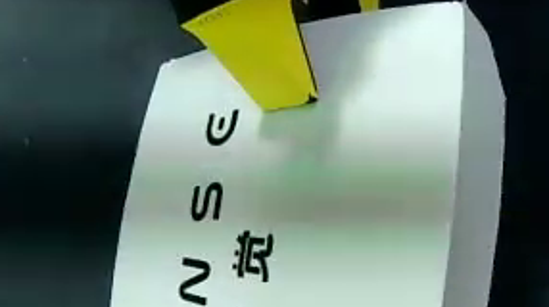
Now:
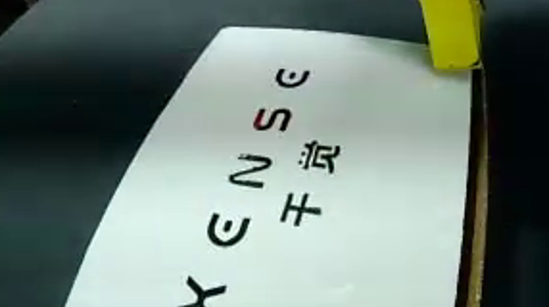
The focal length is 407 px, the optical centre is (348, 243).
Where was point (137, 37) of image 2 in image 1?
[71, 39]
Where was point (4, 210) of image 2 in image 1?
[3, 283]
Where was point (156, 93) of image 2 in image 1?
[111, 128]
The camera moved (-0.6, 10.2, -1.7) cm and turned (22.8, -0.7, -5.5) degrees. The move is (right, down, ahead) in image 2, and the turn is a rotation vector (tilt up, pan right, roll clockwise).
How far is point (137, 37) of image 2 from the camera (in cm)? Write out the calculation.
Match in image 1: (71, 39)
Lens distortion: too large to triangulate
Depth ~ 27.0 cm
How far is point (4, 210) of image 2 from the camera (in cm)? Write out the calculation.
Match in image 1: (3, 283)
Lens distortion: too large to triangulate
Depth ~ 19.5 cm
